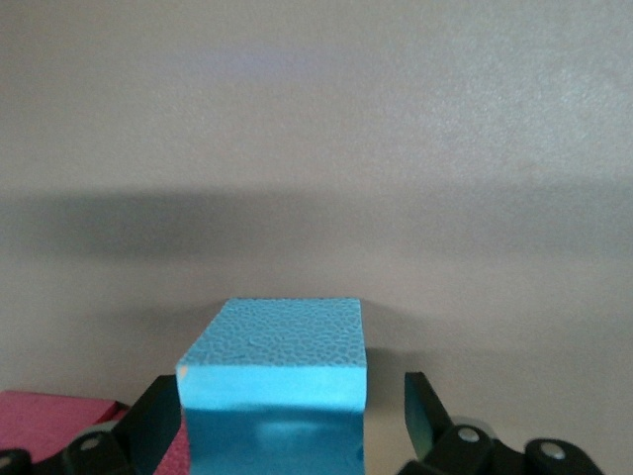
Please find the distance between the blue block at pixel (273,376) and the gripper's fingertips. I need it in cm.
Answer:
5.1
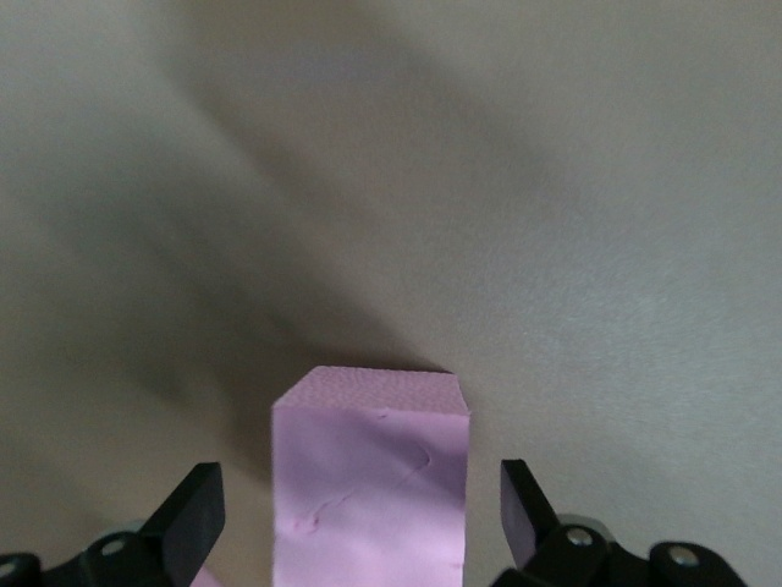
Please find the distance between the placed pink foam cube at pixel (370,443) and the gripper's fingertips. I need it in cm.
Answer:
2.8
